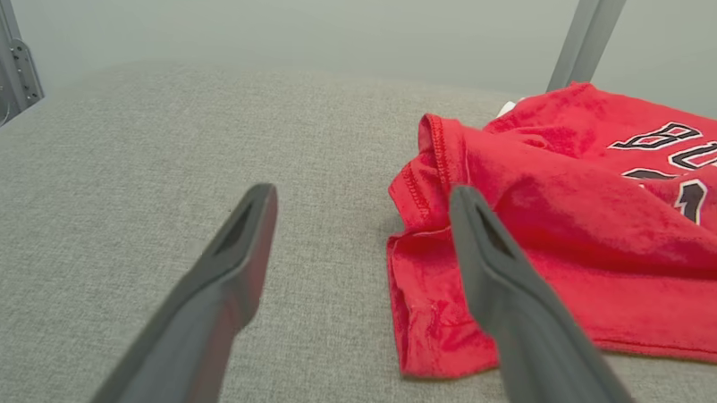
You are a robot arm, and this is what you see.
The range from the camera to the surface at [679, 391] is 20.9 cm.
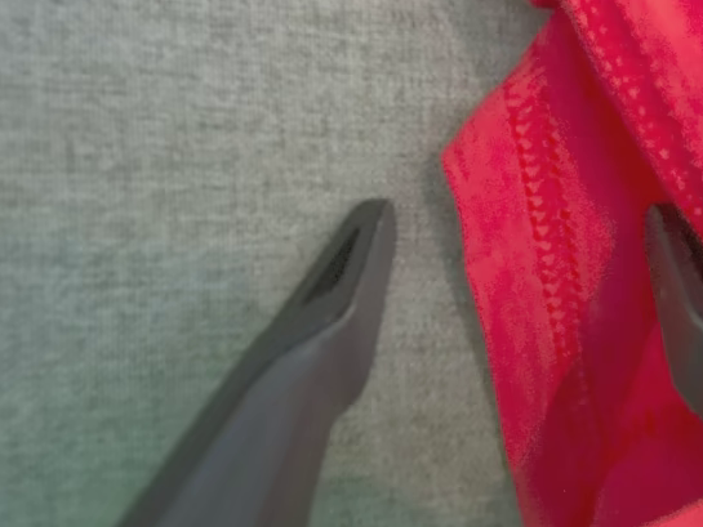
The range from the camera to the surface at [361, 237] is 9.1 cm.
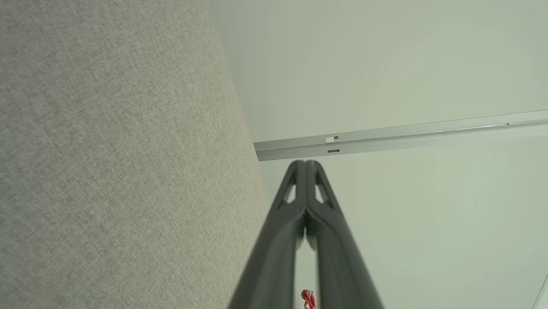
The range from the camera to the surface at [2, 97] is 12.3 cm.
